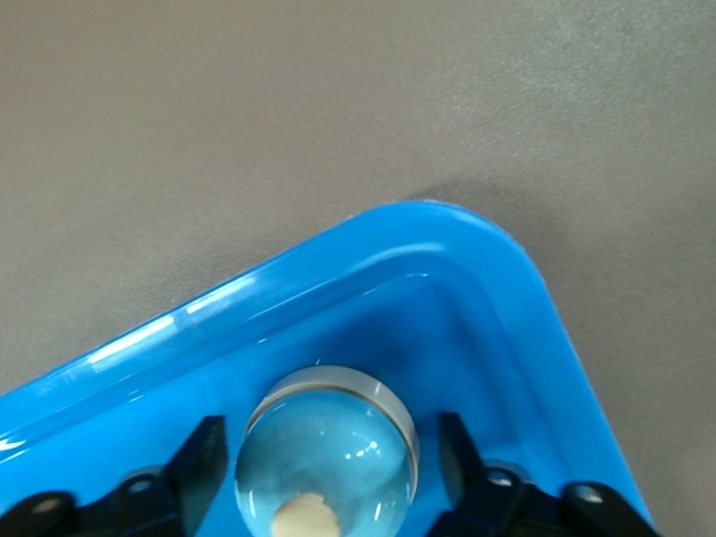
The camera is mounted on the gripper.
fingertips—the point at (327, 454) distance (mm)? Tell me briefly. 42 mm in a straight line.
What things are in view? A blue tray, a round clear object with a pale rim, two black gripper fingers and a greyish-brown surface.
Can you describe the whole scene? A bright blue plastic tray with a rounded corner rests on a plain greyish-brown surface. Inside it is a round, clear, glassy object with a pale rim and a cream-coloured spot. Two black gripper fingers reach in from the bottom edge, one on each side of the round object.
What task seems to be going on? Picking up or placing a round object
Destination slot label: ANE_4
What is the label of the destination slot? ANE_4
